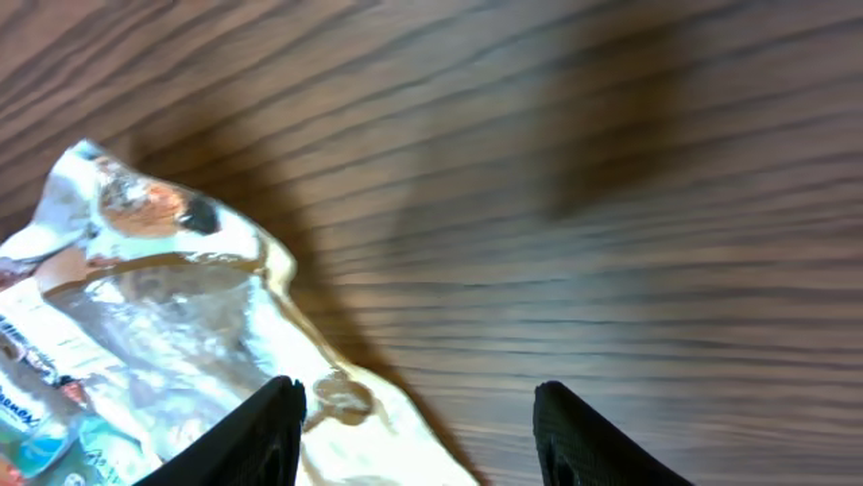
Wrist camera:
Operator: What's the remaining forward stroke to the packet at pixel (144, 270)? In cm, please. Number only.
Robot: 4.6
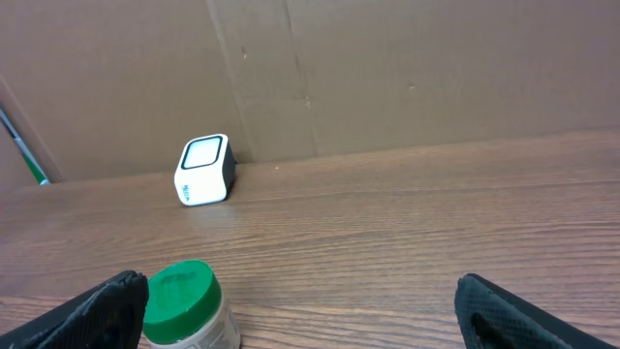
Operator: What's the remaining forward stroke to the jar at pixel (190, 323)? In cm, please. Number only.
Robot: 9.5
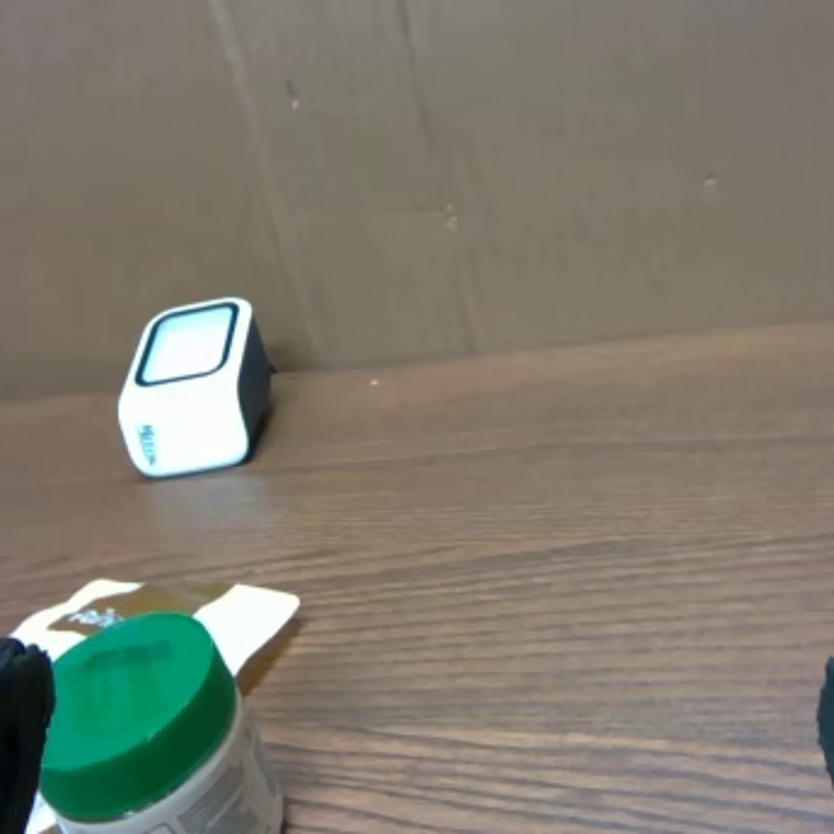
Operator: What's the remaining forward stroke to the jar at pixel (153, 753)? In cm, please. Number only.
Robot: 9.6
